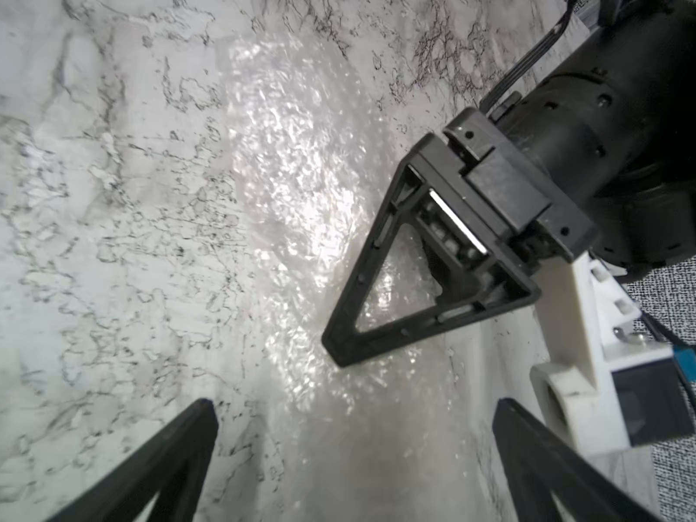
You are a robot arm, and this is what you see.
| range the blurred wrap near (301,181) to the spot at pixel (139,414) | 0.142m. |
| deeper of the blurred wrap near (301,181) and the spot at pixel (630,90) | The blurred wrap near (301,181). |
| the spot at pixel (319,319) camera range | 0.183m. |
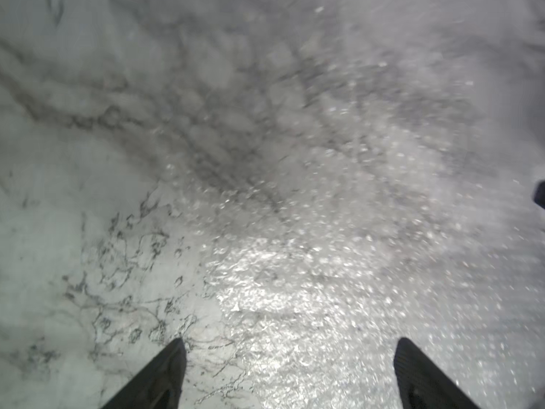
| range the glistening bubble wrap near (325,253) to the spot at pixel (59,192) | 0.165m. |
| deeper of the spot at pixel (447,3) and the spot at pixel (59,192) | The spot at pixel (447,3). |
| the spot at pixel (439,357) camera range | 0.211m. |
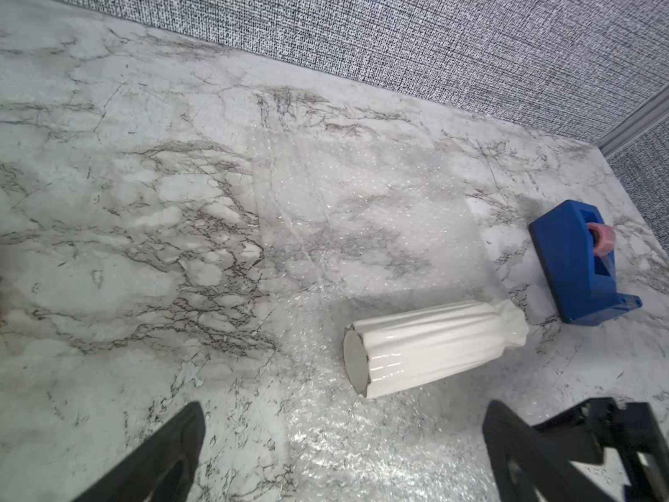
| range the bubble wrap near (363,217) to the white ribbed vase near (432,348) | 0.158m. |
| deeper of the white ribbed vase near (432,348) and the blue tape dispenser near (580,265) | The blue tape dispenser. |
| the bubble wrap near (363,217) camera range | 0.331m. |
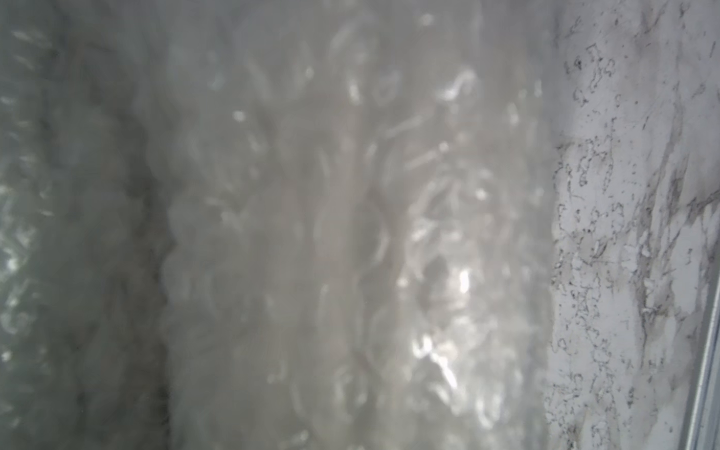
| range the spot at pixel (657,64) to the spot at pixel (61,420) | 0.289m. |
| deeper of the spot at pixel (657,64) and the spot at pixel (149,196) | The spot at pixel (657,64). |
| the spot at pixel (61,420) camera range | 0.075m. |
